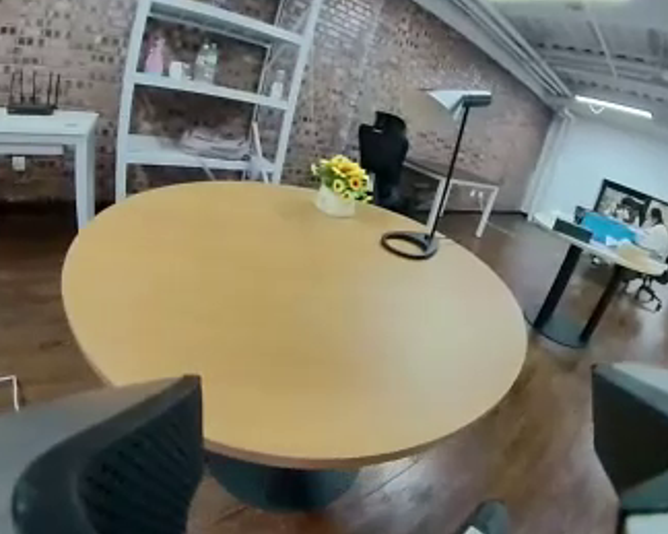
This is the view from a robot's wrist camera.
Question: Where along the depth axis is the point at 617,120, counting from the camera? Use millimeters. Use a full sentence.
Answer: The camera is separated from the point at 617,120 by 3902 mm.

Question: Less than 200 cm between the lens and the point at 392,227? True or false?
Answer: True.

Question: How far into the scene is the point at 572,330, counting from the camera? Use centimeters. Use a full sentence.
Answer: The range from the camera to the point at 572,330 is 205.2 cm.

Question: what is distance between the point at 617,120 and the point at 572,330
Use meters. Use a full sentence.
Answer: The actual distance between the point at 617,120 and the point at 572,330 is close to 5.008 m.

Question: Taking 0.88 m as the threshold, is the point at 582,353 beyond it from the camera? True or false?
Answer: True.

